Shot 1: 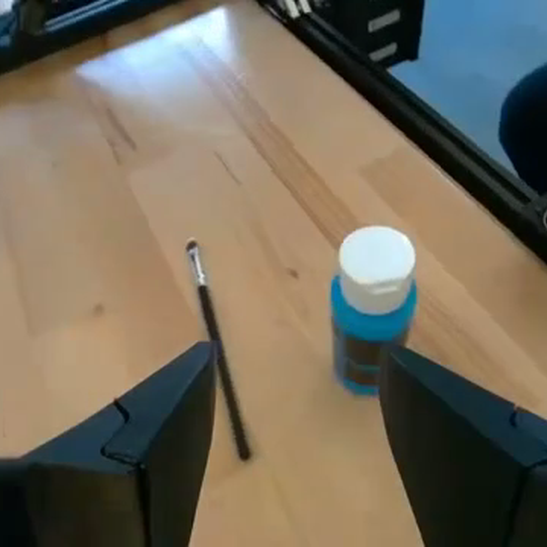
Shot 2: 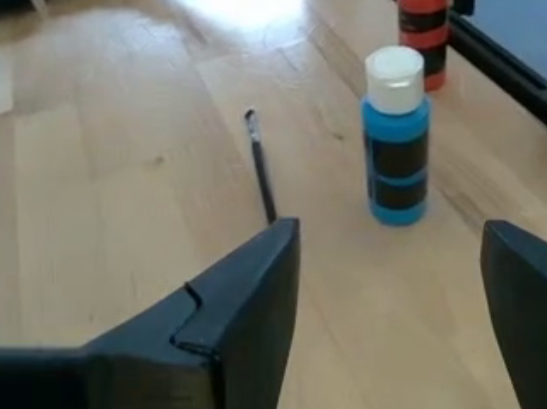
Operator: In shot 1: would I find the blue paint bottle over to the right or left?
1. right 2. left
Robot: 1
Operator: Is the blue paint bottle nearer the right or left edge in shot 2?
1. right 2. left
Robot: 1
